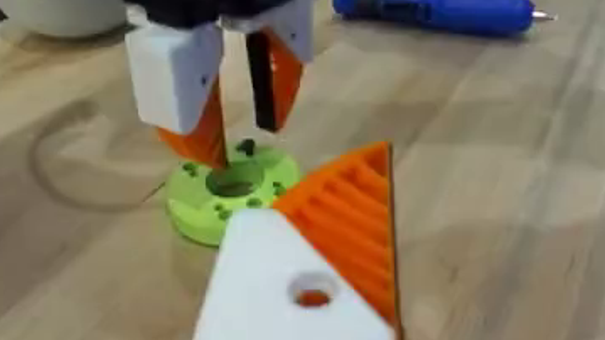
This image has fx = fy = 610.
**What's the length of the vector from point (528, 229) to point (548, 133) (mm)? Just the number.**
117

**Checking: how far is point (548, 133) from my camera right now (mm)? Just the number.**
475

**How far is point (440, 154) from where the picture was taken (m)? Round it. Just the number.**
0.46

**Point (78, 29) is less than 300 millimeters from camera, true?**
No.

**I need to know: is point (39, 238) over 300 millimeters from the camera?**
Yes.

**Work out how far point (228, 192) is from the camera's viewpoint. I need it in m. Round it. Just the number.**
0.43

